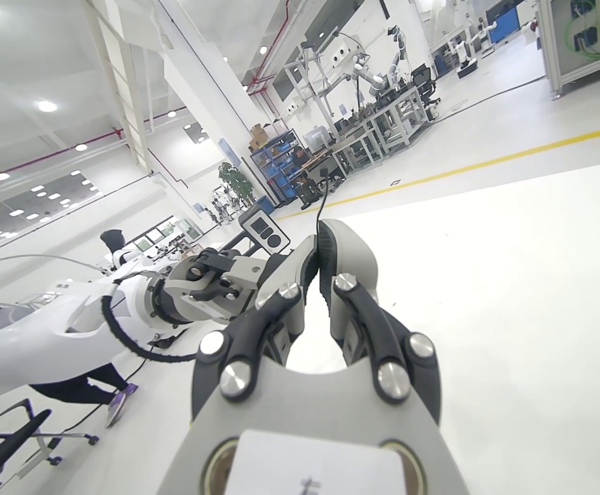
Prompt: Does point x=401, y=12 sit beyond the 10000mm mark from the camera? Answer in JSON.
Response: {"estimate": false}

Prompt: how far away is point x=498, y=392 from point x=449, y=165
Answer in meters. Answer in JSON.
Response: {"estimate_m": 2.624}

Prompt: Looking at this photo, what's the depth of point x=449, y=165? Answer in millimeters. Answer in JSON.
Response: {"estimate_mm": 2328}

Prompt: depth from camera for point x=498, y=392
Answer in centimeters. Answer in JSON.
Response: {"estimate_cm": 22.1}

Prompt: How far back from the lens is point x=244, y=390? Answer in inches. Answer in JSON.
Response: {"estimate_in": 2.2}

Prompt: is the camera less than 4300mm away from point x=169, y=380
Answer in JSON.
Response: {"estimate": true}

